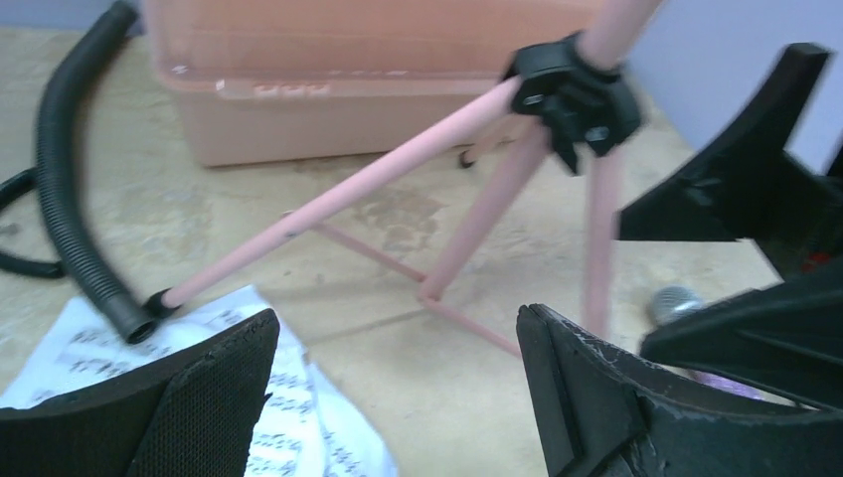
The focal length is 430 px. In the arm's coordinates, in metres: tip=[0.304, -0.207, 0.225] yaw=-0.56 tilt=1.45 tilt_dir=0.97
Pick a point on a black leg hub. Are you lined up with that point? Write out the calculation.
Black leg hub: at (572, 84)
Going straight down, the gripper lands at: (334, 434)
Error right in the image ≈ 0.055 m
Error up in the image ≈ 0.088 m
Image right, in the arm's axes = (cos(yaw), sin(yaw)) = (cos(-0.56), sin(-0.56)) = (0.847, -0.531)
Image up, in the arm's axes = (-sin(yaw), cos(yaw)) = (0.531, 0.847)
Move = error right × image right + error up × image up = 0.055 × (0.847, -0.531) + 0.088 × (0.531, 0.847) = (0.093, 0.045) m
Goal = tip + move = (0.304, -0.207) + (0.093, 0.045) = (0.397, -0.162) m
Distance to move = √(0.093² + 0.045²) = 0.103 m
Lined up (within 0.02 m)? 0.103 ≥ 0.02, so no
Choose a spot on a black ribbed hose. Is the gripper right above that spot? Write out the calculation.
Black ribbed hose: at (61, 189)
Going straight down, the gripper lands at: (334, 434)
Error right in the image ≈ -0.235 m
Error up in the image ≈ 0.161 m
Image right, in the arm's axes = (cos(yaw), sin(yaw)) = (cos(-0.56), sin(-0.56)) = (0.847, -0.531)
Image up, in the arm's axes = (-sin(yaw), cos(yaw)) = (0.531, 0.847)
Move = error right × image right + error up × image up = -0.235 × (0.847, -0.531) + 0.161 × (0.531, 0.847) = (-0.114, 0.261) m
Goal = tip + move = (0.304, -0.207) + (-0.114, 0.261) = (0.190, 0.054) m
Distance to move = √((-0.114)² + 0.261²) = 0.285 m
Lined up (within 0.02 m)? 0.285 ≥ 0.02, so no
